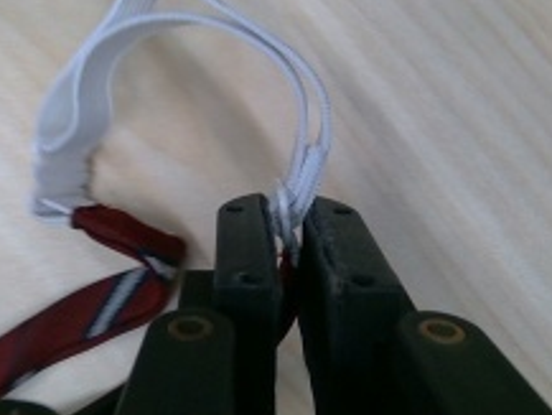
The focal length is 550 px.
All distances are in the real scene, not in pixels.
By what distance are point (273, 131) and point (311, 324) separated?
0.206 feet

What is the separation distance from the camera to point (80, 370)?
0.136 metres

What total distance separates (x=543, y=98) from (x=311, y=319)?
9.3cm

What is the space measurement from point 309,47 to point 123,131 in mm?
50

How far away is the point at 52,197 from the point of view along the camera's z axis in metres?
0.129

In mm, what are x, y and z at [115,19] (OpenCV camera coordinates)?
(-33, -39, 110)

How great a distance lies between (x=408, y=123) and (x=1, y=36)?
10.4 centimetres

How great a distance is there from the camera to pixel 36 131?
0.125 metres

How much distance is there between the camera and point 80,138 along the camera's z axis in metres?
0.128

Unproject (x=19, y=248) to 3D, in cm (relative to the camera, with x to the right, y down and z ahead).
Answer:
(-6.5, 1.0, 13.4)

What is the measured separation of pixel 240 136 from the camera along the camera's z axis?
0.137 m

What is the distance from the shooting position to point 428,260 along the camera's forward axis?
0.141 m

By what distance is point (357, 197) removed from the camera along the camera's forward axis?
0.458 ft

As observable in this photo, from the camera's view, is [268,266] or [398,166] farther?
[398,166]

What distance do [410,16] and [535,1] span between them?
3.1cm

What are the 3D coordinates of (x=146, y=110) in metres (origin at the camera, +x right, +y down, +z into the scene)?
(-0.032, -0.024, 0.135)

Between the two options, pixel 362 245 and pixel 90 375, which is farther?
pixel 90 375

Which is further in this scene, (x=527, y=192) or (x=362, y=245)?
(x=527, y=192)

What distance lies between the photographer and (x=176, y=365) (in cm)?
6.2

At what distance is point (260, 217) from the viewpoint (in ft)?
0.312

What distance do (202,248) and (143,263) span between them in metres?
0.015
